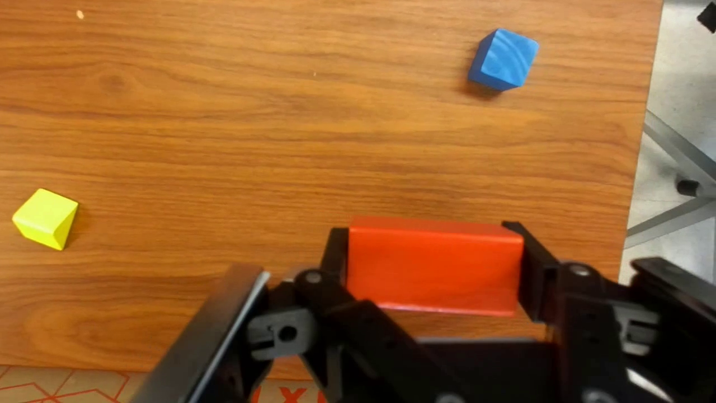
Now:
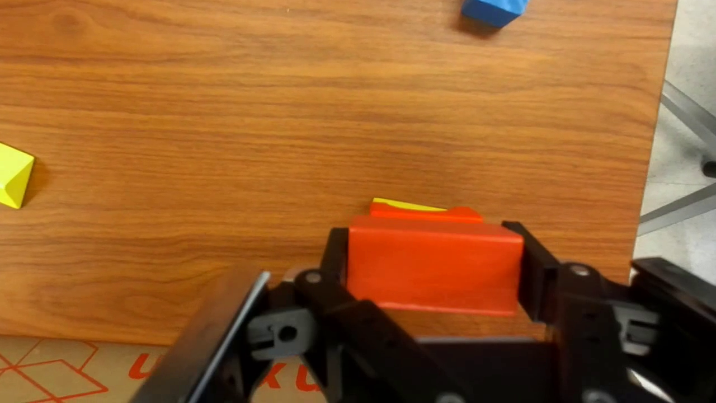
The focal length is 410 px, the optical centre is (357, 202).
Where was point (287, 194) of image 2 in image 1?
[312, 236]
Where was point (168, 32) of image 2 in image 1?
[206, 92]
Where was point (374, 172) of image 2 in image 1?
[390, 216]
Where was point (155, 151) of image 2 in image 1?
[191, 198]
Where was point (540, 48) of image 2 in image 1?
[536, 109]
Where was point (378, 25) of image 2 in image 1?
[395, 88]
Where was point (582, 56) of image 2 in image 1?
[572, 117]
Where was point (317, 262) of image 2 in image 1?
hidden
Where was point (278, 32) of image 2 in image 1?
[306, 93]
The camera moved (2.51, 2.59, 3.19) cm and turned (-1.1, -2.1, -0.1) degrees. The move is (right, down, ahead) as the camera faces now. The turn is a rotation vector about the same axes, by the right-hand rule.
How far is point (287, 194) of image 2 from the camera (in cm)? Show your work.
Same point in image 1: (312, 236)
Lens distortion: small
Corrected for the turn = (312, 236) rotated by (1.1, 2.1, 0.1) degrees = (327, 228)
Parallax in x = 327 − 287 = 40 px
Pixels from centre = 327 − 357 = -30 px
Depth = (focal length × move right − pixels from centre × move ahead) ÷ parallax = (410 × 2.51 − (-30) × 3.19) ÷ 40 = (1029.1 − (-95.7)) ÷ 40 = 1124.8 ÷ 40 = 28.1 cm
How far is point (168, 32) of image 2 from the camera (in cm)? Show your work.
Same point in image 1: (206, 92)
Lens distortion: small
Corrected for the turn = (206, 92) rotated by (1.1, 2.1, 0.1) degrees = (222, 85)
Parallax in x = 222 − 168 = 54 px
Pixels from centre = 222 − 357 = -135 px
Depth = (focal length × move right − pixels from centre × move ahead) ÷ parallax = (410 × 2.51 − (-135) × 3.19) ÷ 54 = (1029.1 − (-430.65)) ÷ 54 = 1459.75 ÷ 54 = 27.0 cm
